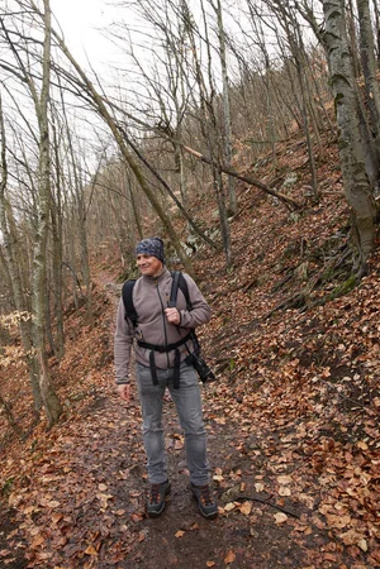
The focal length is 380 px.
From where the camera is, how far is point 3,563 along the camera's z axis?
3.28 metres

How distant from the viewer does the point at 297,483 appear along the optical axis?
12.5 feet

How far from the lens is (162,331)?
3201mm

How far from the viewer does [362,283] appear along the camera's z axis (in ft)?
19.7

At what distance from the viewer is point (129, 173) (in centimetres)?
2020

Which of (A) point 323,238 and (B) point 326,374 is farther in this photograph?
(A) point 323,238

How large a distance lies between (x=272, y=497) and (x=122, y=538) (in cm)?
140

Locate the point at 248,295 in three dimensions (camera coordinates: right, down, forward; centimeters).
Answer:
(149, 25, 978)

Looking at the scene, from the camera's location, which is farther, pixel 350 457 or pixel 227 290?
pixel 227 290

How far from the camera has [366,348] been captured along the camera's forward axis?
4959mm

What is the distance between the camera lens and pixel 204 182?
2471 centimetres

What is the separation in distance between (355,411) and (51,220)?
1154cm

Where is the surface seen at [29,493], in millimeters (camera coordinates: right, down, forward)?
(-1772, 2296, 4215)

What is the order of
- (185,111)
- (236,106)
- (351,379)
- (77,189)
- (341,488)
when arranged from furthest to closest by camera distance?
1. (236,106)
2. (77,189)
3. (185,111)
4. (351,379)
5. (341,488)

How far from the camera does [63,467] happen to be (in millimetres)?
4741

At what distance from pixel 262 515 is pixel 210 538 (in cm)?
51

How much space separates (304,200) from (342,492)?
367 inches

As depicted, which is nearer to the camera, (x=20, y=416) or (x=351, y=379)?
(x=351, y=379)

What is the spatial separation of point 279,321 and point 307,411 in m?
2.66

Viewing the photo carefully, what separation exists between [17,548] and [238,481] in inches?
83.9

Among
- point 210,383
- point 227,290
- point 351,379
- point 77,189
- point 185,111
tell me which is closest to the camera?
point 351,379

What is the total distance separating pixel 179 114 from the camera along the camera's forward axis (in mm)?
14351

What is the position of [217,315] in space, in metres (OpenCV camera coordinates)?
(0.70, 0.79, 10.11)
